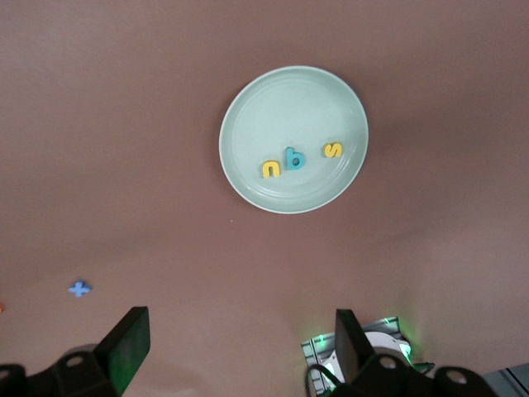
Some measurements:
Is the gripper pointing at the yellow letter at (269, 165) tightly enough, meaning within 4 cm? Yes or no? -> No
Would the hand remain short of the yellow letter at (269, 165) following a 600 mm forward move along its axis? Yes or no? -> No
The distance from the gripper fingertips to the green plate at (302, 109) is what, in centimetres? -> Around 32.0 cm
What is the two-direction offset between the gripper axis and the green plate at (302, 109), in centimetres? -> Right by 6.0 cm, up by 14.8 cm
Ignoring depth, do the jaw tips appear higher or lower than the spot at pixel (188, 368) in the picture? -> Higher
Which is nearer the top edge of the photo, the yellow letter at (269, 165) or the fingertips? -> The yellow letter at (269, 165)
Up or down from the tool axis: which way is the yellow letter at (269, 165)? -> Up
